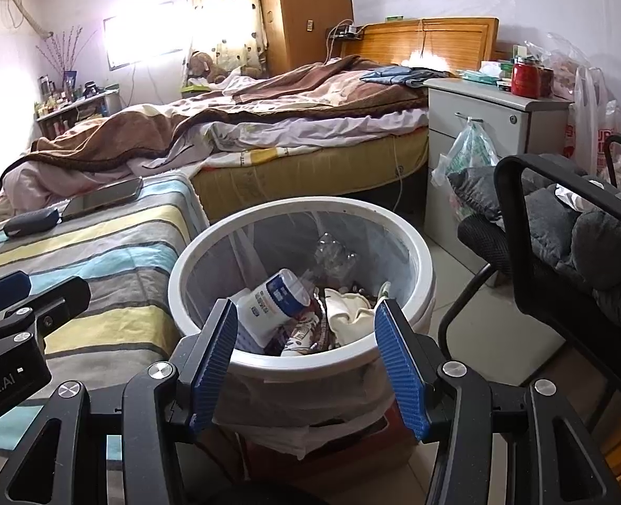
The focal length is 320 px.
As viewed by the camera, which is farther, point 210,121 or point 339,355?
point 210,121

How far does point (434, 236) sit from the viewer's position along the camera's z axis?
1.124 m

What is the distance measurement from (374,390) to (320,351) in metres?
0.075

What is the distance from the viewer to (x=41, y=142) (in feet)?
3.321

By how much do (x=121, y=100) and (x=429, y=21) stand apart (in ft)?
8.601

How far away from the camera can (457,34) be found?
1041mm

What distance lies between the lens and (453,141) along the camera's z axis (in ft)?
2.834

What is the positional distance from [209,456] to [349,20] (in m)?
2.555

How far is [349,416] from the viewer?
23.2cm

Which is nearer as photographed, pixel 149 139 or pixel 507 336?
pixel 507 336

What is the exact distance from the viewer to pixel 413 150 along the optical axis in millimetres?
993

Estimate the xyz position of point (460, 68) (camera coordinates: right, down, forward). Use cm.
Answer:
(64.0, -75.7, 109.7)

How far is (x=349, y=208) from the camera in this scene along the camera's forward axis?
14.51 inches

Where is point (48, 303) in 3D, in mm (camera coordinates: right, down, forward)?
(-119, 26, 111)

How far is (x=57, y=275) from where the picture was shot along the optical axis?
30.4 centimetres

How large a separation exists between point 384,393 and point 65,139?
1538 mm

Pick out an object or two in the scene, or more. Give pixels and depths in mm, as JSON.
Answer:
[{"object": "trash", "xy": [310, 314], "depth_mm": 321}, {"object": "white bin", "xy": [303, 360], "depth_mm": 200}]

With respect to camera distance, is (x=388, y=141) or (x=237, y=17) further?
(x=237, y=17)
